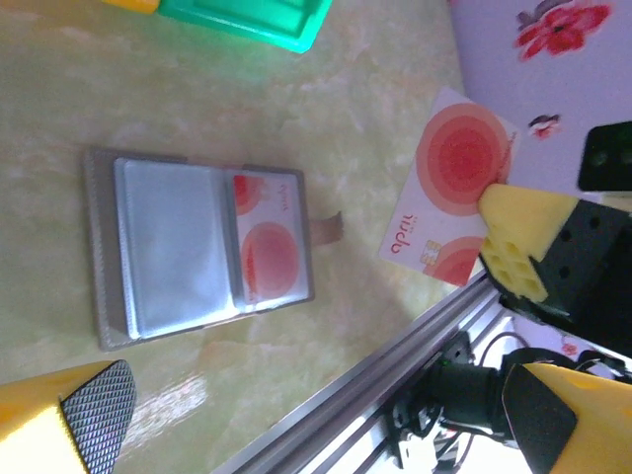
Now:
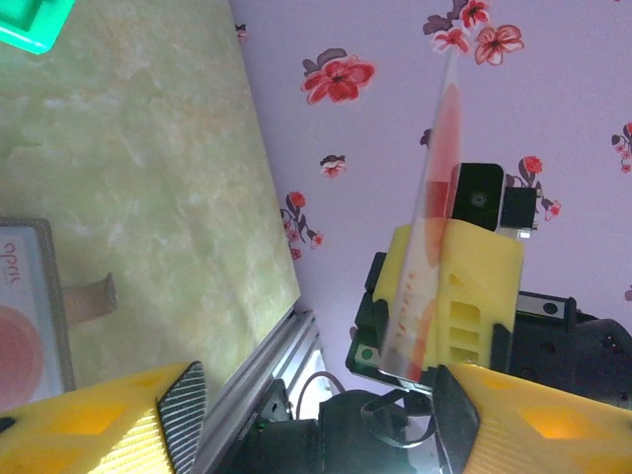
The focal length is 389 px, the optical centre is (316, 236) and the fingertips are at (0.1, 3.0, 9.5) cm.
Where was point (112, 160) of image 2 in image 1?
[341, 127]
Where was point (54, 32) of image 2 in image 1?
[313, 35]
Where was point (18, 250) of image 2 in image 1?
[287, 189]
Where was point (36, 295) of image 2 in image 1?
[295, 221]
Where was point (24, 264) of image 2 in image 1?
[290, 199]
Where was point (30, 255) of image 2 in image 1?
[293, 193]
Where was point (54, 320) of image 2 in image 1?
[305, 240]
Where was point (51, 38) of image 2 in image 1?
[311, 39]
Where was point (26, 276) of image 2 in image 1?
[291, 207]
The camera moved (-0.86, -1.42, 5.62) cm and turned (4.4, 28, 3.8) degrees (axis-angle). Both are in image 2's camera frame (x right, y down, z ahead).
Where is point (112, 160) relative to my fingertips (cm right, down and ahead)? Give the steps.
Same point in image 1: (341, 127)
Lens distortion: small, but there's too little parallax to triangulate reliably
Depth ≈ 28.0 cm
Right of the camera = (x - centre x) × depth / focal length = (112 - 316) × 28.0 / 389 = -14.7 cm
Down from the camera = (y - centre y) × depth / focal length = (160 - 236) × 28.0 / 389 = -5.5 cm
Offset = (right, down, depth) - fingertips = (-14.7, -5.5, 28.0) - (0.1, 3.0, 9.5) = (-14.8, -8.5, 18.5) cm
Would the fingertips close on that exact spot? no
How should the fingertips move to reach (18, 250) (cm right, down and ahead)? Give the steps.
Same point in image 1: (287, 189)
Lens distortion: too large to triangulate
Depth ≈ 19.1 cm
Right of the camera ≈ -14.8 cm
Down from the camera ≈ 0.7 cm
Offset = (right, down, depth) - fingertips = (-14.8, 0.7, 19.1) - (0.1, 3.0, 9.5) = (-14.9, -2.3, 9.6) cm
Would the fingertips close on that exact spot? no
